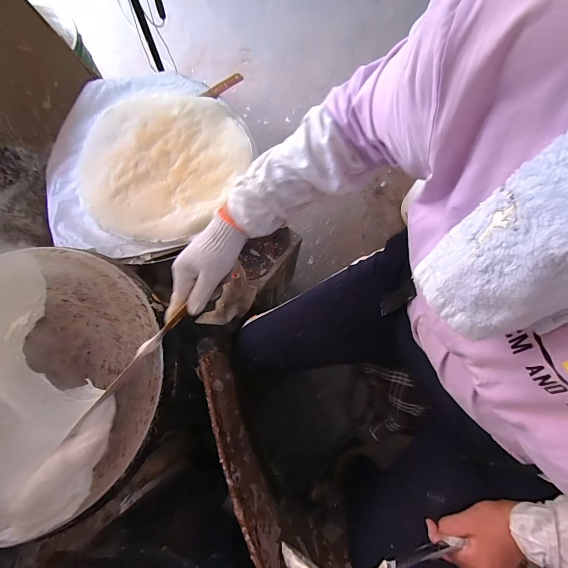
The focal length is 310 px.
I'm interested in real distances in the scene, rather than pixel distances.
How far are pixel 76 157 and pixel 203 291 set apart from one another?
565 mm

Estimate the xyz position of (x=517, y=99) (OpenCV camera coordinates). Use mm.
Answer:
(130, -103, 173)

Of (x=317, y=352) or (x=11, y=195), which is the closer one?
(x=317, y=352)

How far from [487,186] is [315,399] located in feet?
3.203

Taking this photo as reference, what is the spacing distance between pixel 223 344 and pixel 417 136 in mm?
862

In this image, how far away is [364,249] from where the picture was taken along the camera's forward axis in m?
1.225

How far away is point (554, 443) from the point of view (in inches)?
9.60

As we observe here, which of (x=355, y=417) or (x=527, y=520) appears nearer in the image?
(x=527, y=520)

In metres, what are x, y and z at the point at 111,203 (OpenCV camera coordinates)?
(-0.378, -0.177, 0.682)

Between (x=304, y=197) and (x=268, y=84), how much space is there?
1261 millimetres

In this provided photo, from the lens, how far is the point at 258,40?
1.573 metres

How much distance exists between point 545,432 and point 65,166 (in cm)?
94.9

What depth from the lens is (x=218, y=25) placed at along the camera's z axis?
58.97 inches

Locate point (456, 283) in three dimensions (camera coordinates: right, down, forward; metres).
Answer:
(0.121, 0.000, 0.218)

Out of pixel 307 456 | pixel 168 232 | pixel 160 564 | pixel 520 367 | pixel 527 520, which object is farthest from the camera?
pixel 307 456

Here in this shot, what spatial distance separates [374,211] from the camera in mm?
1202

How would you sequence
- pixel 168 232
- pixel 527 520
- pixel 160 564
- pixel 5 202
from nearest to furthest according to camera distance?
pixel 527 520 → pixel 160 564 → pixel 168 232 → pixel 5 202

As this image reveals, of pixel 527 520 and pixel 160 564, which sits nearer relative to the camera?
pixel 527 520

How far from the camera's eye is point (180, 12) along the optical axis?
150.3 cm

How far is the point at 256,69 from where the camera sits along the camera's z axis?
140.1cm

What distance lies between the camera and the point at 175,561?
43.8cm

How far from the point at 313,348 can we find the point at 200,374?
0.194m

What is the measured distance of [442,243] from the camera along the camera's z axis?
9.49 inches
